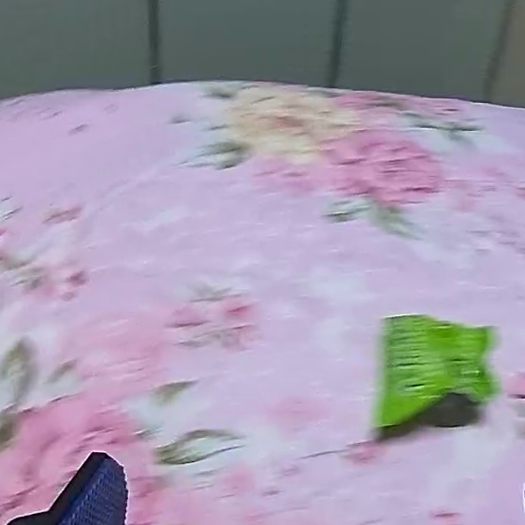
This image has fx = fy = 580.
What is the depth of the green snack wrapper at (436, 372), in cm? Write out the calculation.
Actual size: about 4.6 cm
Edge pixels: (383, 372), (489, 372)
Size in the image = 489 - 383 = 106 px
Distance from the camera = focal length * actual size / size in the image = 580 * 4.6 / 106 = 25.2 cm
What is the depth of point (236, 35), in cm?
101.6
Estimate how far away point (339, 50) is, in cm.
109.2
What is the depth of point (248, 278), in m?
0.29
